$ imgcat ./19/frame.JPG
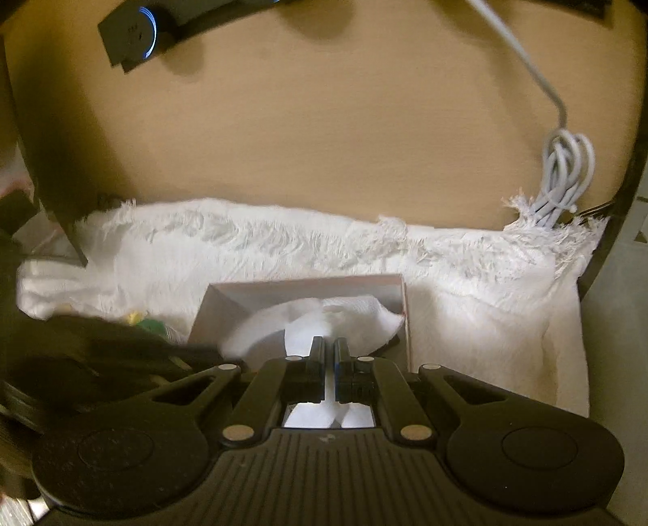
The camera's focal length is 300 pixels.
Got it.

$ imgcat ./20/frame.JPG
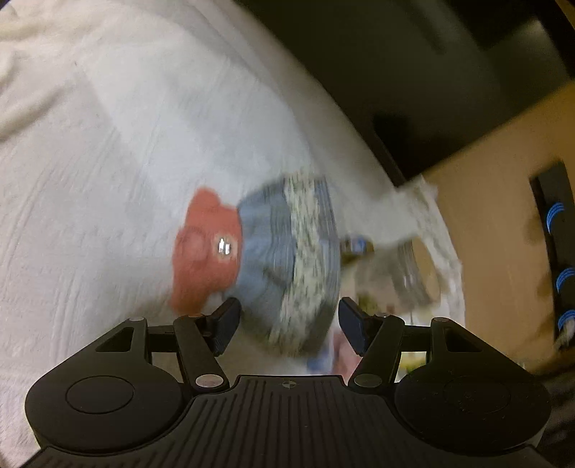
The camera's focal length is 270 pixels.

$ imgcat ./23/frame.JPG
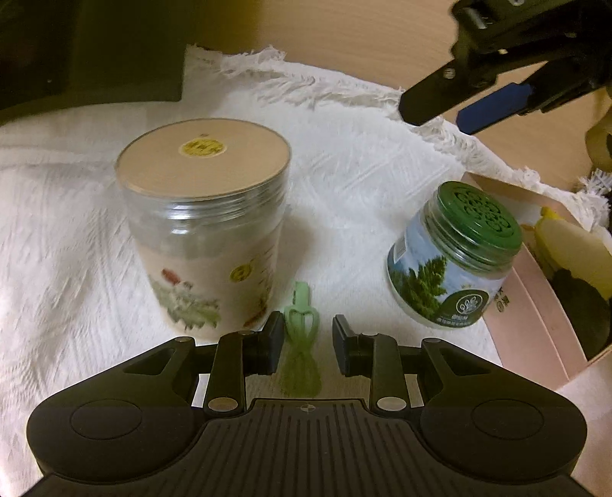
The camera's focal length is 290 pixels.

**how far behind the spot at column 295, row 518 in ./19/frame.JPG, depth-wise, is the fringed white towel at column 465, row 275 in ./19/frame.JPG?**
23.7 cm

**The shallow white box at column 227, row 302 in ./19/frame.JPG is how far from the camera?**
30.0 cm

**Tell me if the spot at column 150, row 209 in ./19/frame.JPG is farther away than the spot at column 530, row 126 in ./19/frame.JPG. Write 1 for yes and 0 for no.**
1

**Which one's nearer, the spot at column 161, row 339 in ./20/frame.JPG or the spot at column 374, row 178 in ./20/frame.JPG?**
the spot at column 161, row 339 in ./20/frame.JPG

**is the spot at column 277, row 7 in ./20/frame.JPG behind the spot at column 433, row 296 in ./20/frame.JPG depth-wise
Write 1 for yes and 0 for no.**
1

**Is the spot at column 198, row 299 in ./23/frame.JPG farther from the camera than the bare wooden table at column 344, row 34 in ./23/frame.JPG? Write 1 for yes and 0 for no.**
0

